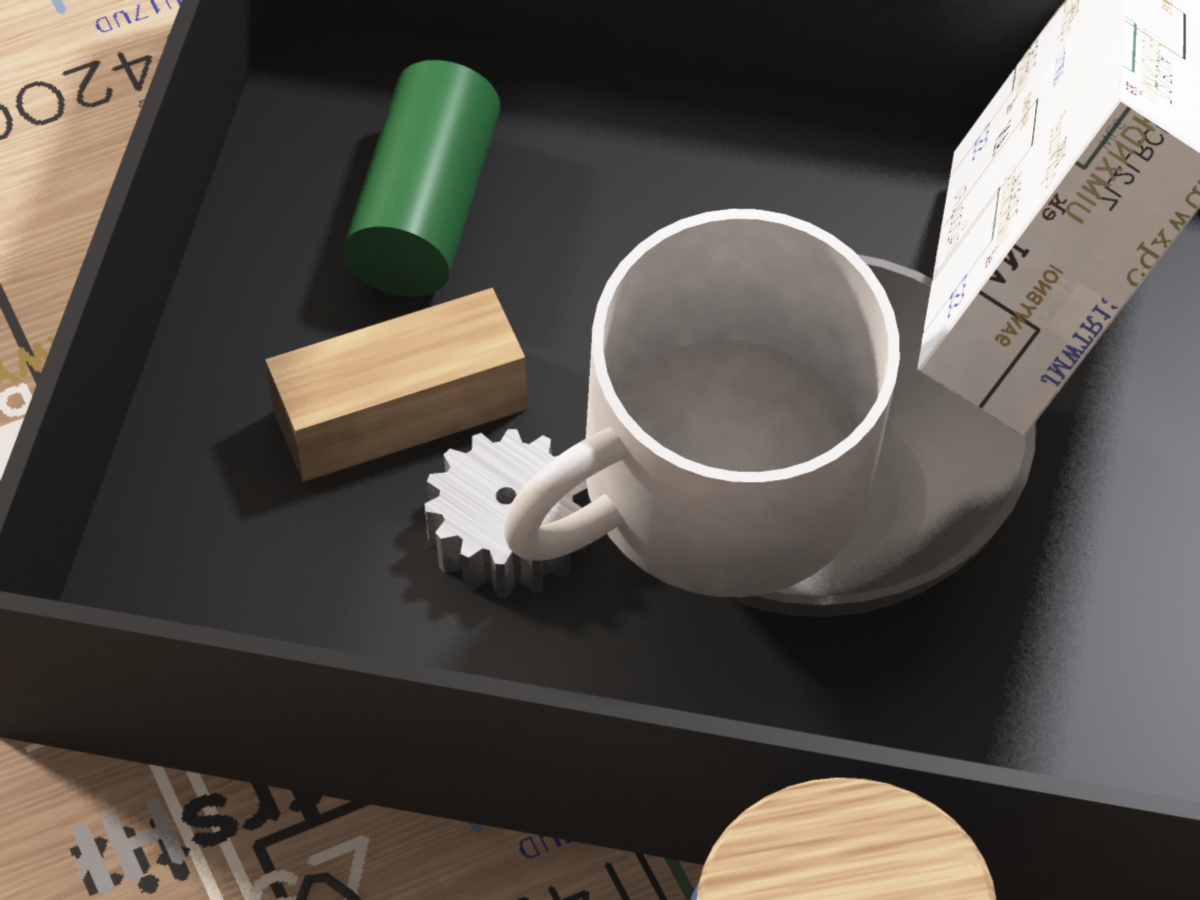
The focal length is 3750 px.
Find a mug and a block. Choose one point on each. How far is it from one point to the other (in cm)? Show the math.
Mug: at (729, 391), depth ≈ 112.1 cm
Block: at (398, 384), depth ≈ 116.4 cm
Gap in the image plane ≈ 10.1 cm
Depth gap = 116.4 - 112.1 = 4.3 cm
Distance = sqrt(gap in the image plane^2 + depth gap^2) = sqrt(10.1^2 + 4.3^2) = 11.0 cm
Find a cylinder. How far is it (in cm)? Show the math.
Position in the image: (422, 179)
Opposite edges: (386, 291), (460, 65)
Size in pixels = sqrt((460 - 386)^2 + (291 - 65)^2) = 238 px
Actual size ≈ 7.9 cm
Depth = focal length * actual size / size in pixels = 3750 * 7.9 / 238 = 124.5 cm
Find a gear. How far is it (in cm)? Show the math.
Position in the image: (483, 507)
Opposite edges: (485, 437), (505, 597)
Size in pixels = sqrt((505 - 485)^2 + (597 - 437)^2) = 161 px
Actual size ≈ 5.1 cm
Depth = focal length * actual size / size in pixels = 3750 * 5.1 / 161 = 118.8 cm
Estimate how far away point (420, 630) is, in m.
1.144
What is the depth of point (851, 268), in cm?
105.9
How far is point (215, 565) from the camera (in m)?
1.159
